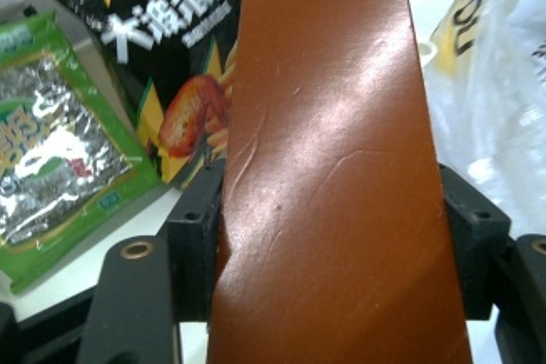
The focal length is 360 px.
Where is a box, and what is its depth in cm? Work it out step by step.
Location: (331, 131)
Endpoints: (227, 163), (436, 163)
Apparent size = 436 - 227 = 209 px
Physical size ≈ 4.7 cm
Distance from the camera = focal length · physical size / apparent size = 360 · 4.7 / 209 = 8.1 cm
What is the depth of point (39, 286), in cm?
23.0
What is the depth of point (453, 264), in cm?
7.2
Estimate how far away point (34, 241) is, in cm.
22.1
